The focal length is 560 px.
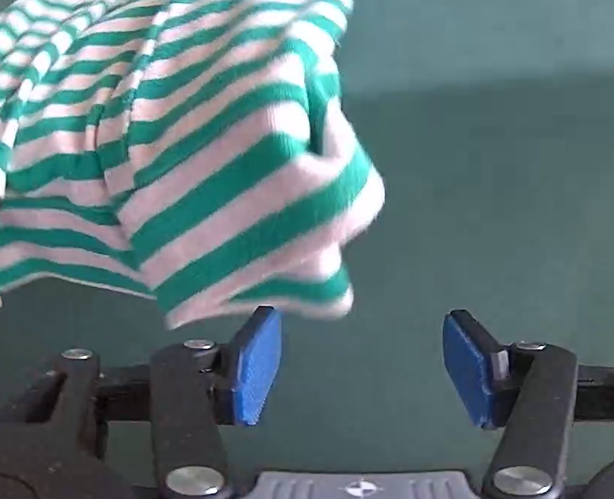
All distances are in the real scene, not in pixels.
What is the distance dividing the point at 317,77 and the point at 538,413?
3.59 inches

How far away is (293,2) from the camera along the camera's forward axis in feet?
0.52

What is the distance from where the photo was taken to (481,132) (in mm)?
142

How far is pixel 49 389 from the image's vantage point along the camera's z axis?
0.08 m

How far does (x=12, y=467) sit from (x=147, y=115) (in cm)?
10.2

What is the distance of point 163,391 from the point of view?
3.23 inches

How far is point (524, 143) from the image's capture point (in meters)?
0.14

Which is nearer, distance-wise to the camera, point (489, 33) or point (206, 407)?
point (206, 407)

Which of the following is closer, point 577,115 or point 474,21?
point 577,115

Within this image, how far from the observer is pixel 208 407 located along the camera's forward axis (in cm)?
7.8

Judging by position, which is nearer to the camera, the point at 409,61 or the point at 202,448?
the point at 202,448

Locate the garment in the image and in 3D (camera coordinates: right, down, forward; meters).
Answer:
(122,130), at (-0.049, -0.030, 0.139)

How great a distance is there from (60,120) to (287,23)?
0.08 metres

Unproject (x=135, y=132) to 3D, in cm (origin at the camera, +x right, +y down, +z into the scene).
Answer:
(-4.5, -3.0, 13.9)

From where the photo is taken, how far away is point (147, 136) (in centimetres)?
13.7

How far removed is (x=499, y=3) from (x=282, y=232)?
4.57 inches

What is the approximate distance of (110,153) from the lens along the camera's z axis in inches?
5.51

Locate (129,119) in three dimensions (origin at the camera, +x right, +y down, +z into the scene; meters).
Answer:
(-0.048, -0.033, 0.140)
